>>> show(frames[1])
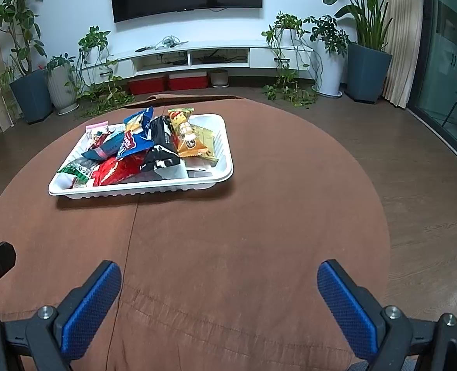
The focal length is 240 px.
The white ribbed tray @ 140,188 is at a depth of thirty-one centimetres.
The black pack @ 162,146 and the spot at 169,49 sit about one hundred eighty-five centimetres from each other.
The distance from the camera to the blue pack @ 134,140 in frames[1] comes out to thirty-one centimetres.
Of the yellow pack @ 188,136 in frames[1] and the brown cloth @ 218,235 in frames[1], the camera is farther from the yellow pack.
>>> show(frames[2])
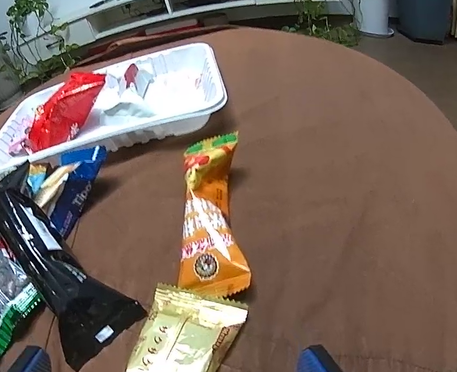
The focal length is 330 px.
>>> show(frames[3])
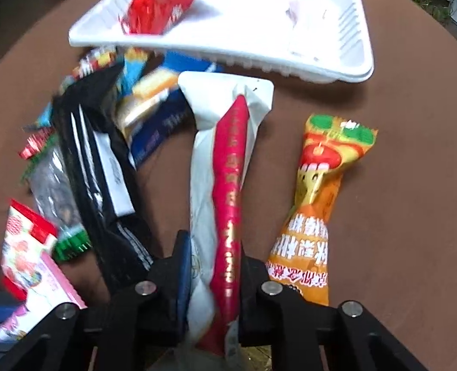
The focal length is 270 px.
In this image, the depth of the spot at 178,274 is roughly nine centimetres.
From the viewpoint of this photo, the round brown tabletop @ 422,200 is fourteen centimetres away.
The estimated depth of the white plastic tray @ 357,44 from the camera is seventeen centimetres.
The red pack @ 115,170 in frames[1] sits thirty-three centimetres from the camera.
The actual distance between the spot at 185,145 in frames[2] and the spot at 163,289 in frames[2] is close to fifteen centimetres.
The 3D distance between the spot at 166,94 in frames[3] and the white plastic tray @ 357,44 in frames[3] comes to fifteen centimetres.
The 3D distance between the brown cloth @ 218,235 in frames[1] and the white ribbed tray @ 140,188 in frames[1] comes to twelve centimetres.
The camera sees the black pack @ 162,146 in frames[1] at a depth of thirty-one centimetres.
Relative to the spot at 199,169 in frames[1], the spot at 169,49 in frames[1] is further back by one hundred thirty-nine centimetres.
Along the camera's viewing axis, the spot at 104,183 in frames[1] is thirty-two centimetres out.
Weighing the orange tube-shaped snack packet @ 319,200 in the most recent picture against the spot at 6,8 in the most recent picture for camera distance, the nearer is the orange tube-shaped snack packet @ 319,200 in the most recent picture.
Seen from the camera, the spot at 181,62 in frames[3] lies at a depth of sixteen centimetres.
